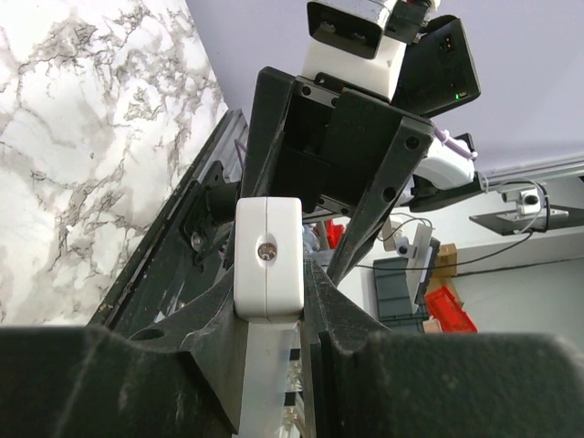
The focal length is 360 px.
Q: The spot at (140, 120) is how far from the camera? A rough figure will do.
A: Around 45 centimetres
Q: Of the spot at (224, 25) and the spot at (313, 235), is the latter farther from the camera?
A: Yes
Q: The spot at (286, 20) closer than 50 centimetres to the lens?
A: No
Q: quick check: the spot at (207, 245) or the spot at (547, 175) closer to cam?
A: The spot at (207, 245)
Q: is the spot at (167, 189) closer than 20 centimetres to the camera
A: No
